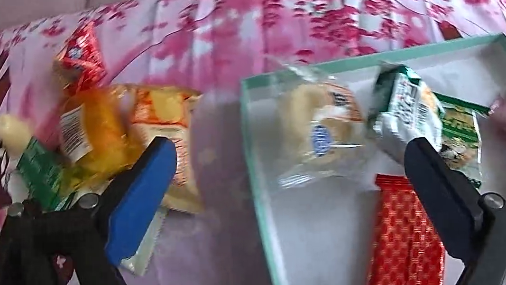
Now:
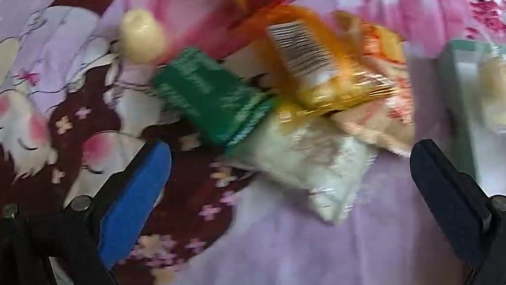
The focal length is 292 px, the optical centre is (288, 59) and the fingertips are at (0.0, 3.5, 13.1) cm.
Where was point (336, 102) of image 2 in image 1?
[98, 172]
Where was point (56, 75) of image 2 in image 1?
out of view
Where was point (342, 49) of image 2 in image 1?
[113, 123]
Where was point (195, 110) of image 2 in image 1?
[33, 186]
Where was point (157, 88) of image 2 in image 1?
[19, 171]
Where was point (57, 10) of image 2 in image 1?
out of view
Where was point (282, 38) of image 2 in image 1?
[64, 125]
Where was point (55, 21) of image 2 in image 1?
out of view
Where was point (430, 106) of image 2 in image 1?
[231, 157]
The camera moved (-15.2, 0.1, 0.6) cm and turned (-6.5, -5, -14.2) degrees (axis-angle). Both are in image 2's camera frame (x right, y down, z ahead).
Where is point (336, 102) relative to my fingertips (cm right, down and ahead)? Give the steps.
Same point in image 1: (98, 172)
Lens distortion: too large to triangulate
Estimated depth ~ 16.4 cm
Right of the camera = (x - centre x) * depth / focal length = (336 - 288) * 16.4 / 292 = 2.7 cm
Down from the camera = (y - centre y) * depth / focal length = (102 - 59) * 16.4 / 292 = 2.4 cm
From the fingertips = (right, down, depth) - fingertips = (2.7, 2.4, 16.4) - (0.0, 3.5, 13.1) = (2.7, -1.1, 3.3) cm
Between the fingers? no
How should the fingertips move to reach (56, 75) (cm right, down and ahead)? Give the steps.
Same point in image 1: out of view, so can't triangulate
Estimated depth ~ 18.6 cm
Right of the camera ~ -19.3 cm
Down from the camera ~ 1.3 cm
From the fingertips = (right, down, depth) - fingertips = (-19.3, 1.3, 18.6) - (0.0, 3.5, 13.1) = (-19.3, -2.2, 5.5) cm
Between the fingers? no
